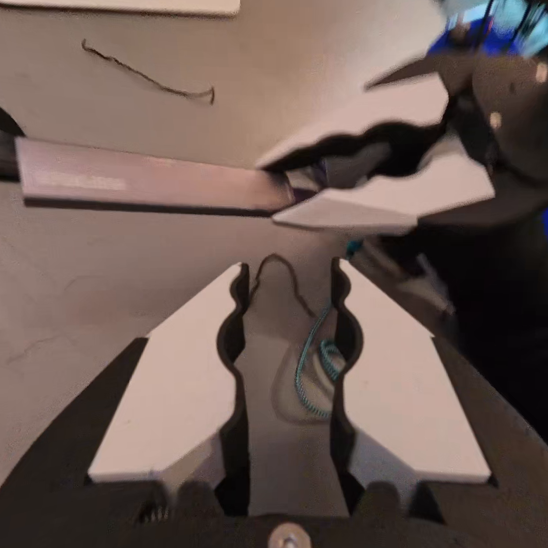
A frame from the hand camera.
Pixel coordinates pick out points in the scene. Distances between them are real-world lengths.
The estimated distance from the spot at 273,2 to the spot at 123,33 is 191 mm.
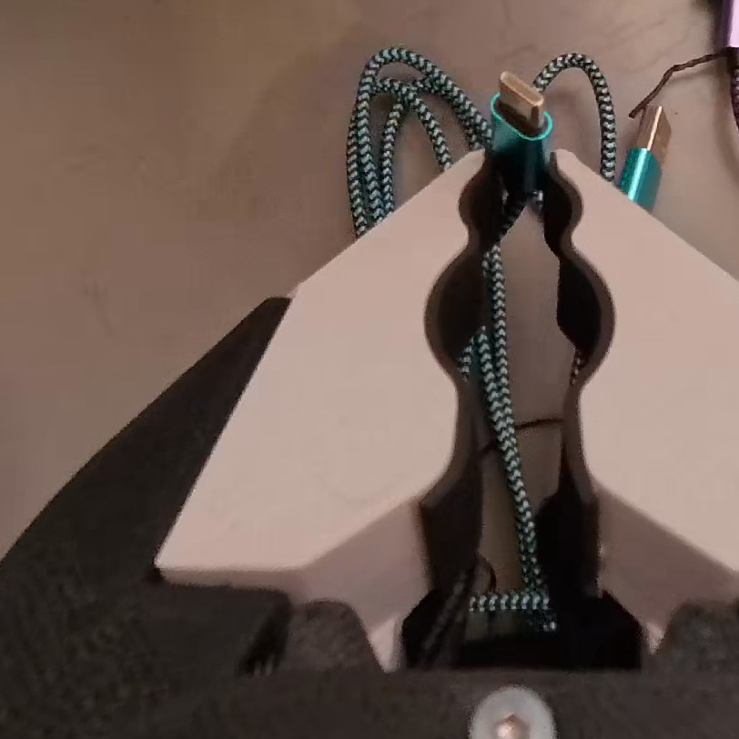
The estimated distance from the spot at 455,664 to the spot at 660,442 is 122 mm.
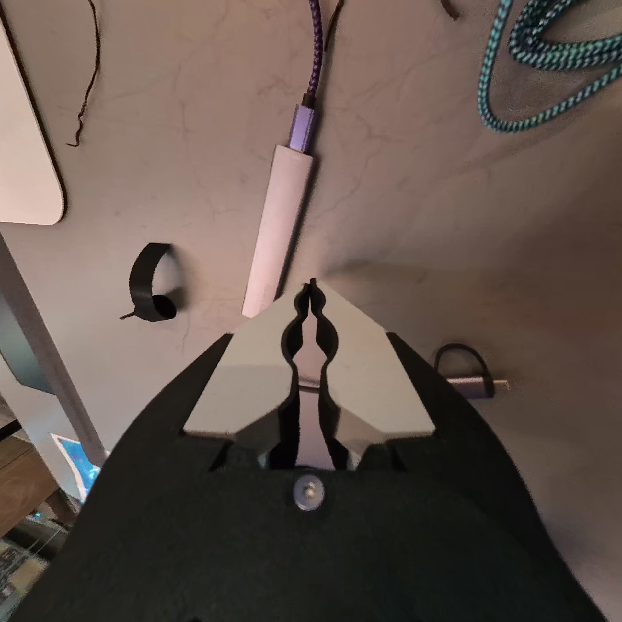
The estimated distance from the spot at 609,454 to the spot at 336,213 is 210 mm.
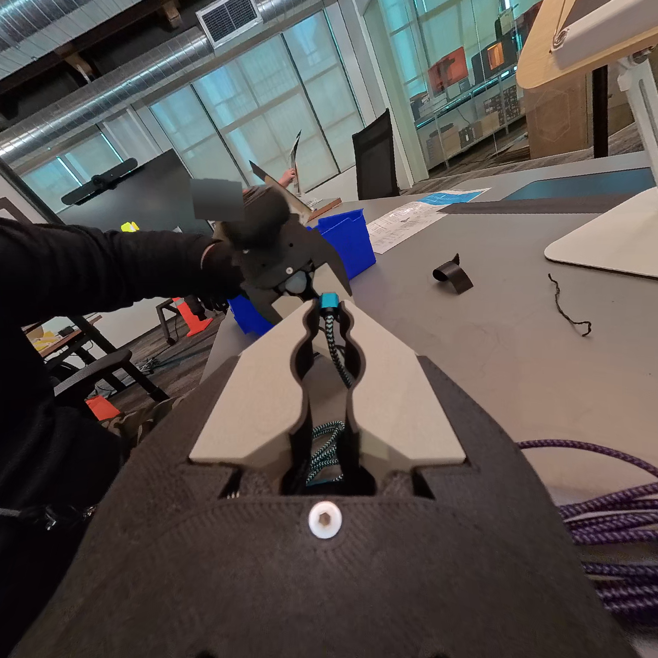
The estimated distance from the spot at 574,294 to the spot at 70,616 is 330 mm.
